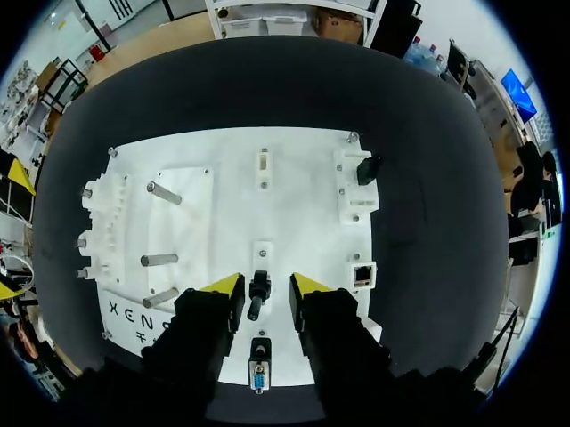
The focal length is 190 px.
Compute the depth of pixel (126, 238) in camera coordinates. Answer: Around 146 mm
Depth of the Ethernet socket at (362, 275) from the viewer? Answer: Around 126 mm
Range to pixel (272, 358)? Answer: Around 124 mm
Camera-to-pixel (322, 254) range? Answer: Around 143 mm
